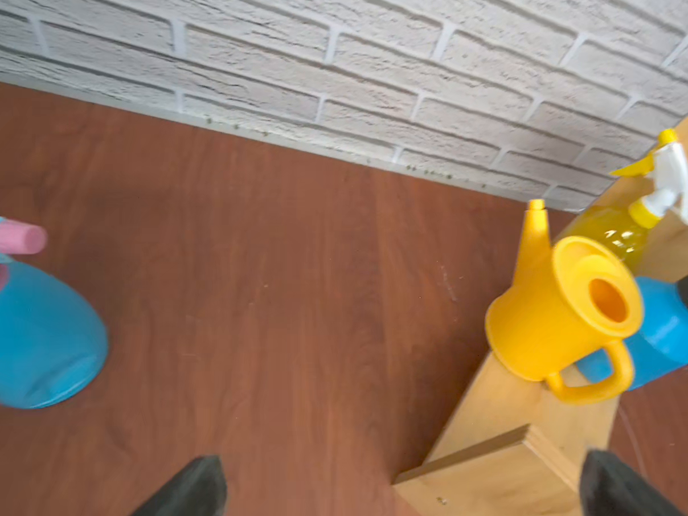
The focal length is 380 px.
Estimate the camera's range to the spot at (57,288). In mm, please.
Looks like 322 mm.
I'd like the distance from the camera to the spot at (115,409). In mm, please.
About 372 mm.
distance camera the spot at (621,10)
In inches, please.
Somewhere near 16.8 in.
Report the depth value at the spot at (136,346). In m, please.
0.400 m from the camera.
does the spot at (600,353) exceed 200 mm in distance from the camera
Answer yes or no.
Yes.
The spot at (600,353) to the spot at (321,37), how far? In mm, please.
The distance is about 478 mm.
